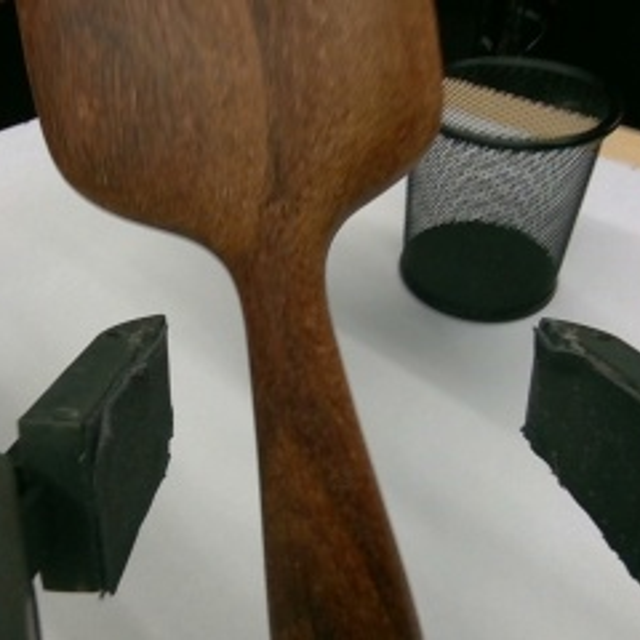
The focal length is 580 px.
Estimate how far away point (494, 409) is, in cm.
24.7
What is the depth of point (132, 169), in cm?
11.5
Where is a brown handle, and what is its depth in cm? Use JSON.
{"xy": [337, 593], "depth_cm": 10.5}
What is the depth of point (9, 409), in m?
0.257
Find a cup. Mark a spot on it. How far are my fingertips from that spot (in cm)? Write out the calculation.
Where the fingertips would meet: pixel (346, 353), depth ≈ 11.2 cm
Cup: pixel (500, 180), depth ≈ 23.2 cm
Ahead = object depth - fingertip depth = 23.2 - 11.2 = 12.0 cm
Right of the fingertips ≈ 7.1 cm
Down from the fingertips ≈ -6.2 cm
Distance = sqrt(ahead^2 + right^2 + down^2) = sqrt(12.0^2 + 7.1^2 + (-6.2)^2) = 15.3 cm
